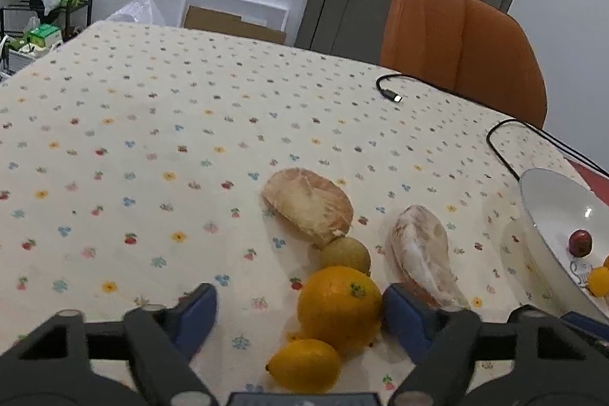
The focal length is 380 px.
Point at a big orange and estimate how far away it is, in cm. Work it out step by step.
Pixel: (340, 308)
Edges: (300, 293), (380, 326)
Apparent span = √((380 - 300)² + (326 - 293)²) = 87 px
Real span ≈ 3.7 cm
Distance = focal length × real span / apparent span = 380 × 3.7 / 87 = 16.2 cm
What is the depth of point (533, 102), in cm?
68.1
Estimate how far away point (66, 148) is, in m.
0.21
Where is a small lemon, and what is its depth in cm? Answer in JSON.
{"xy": [305, 364], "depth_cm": 13.8}
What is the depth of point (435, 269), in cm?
19.9
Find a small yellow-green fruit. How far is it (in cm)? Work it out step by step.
Pixel: (346, 255)
Edges: (320, 250), (370, 258)
Apparent span = √((370 - 320)² + (258 - 250)²) = 51 px
Real span ≈ 2.6 cm
Distance = focal length × real span / apparent span = 380 × 2.6 / 51 = 19.4 cm
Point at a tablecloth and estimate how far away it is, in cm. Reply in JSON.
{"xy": [103, 166], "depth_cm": 21.2}
